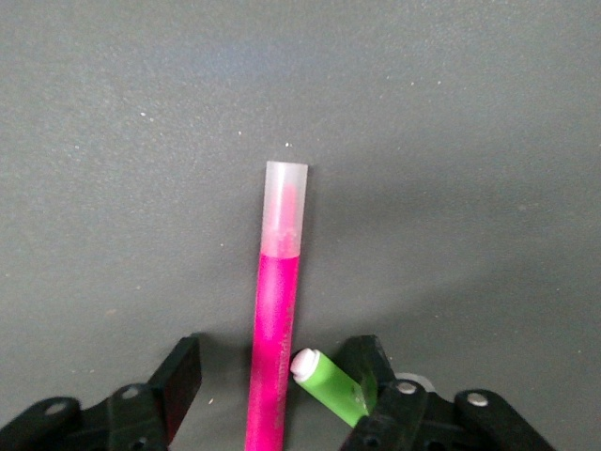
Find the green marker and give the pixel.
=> (x=333, y=383)
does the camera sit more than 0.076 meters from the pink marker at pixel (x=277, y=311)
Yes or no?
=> Yes.
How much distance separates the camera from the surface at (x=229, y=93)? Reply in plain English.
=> The image puts the surface at (x=229, y=93) at a depth of 0.138 meters.
